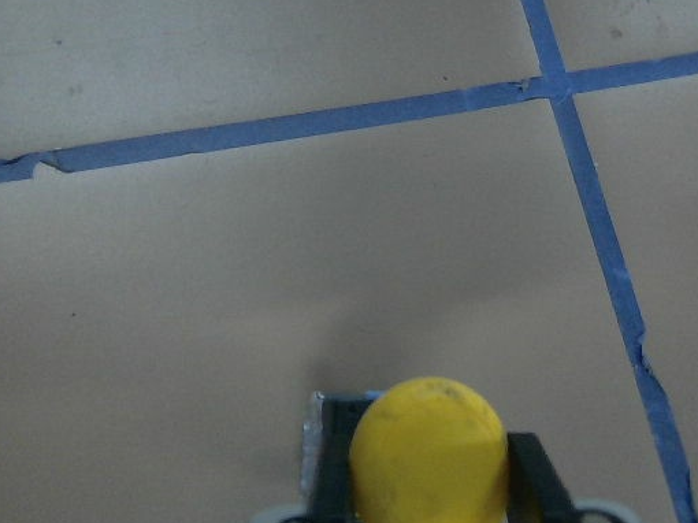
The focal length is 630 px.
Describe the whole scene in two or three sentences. A rounded yellow object sits at the bottom edge of the view, in front of dark, partly hidden parts that may belong to the gripper. Behind it is a plain greyish-tan surface marked with strips of blue tape that cross near the upper right.
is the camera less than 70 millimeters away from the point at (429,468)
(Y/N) N
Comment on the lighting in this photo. Dim, with soft shadows
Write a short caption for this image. Yellow rounded object above a blue-taped surface
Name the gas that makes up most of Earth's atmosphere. Nitrogen
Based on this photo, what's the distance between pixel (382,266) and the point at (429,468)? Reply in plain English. 107 millimeters or so.
